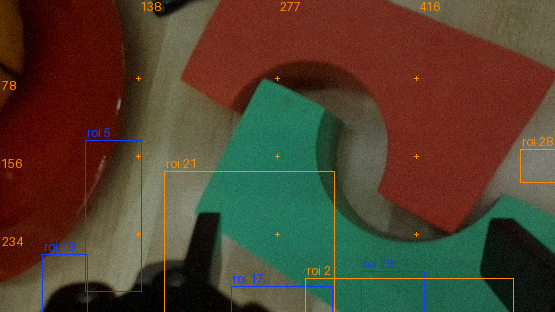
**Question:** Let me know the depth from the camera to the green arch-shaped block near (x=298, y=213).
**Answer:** 8.3 in

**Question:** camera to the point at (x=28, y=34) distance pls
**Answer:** 13.5 in

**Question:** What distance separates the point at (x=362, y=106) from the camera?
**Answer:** 9.8 in

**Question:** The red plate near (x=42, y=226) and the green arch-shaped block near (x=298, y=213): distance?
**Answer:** 7.1 in

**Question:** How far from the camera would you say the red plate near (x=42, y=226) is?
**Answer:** 11.7 in

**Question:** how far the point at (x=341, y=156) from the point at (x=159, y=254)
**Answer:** 4.9 in

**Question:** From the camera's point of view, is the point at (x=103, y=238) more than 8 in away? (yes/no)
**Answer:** Yes

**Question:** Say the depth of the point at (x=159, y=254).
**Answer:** 11.2 in

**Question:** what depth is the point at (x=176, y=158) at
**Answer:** 11.4 in

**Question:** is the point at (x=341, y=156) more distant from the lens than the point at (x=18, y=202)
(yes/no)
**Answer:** No

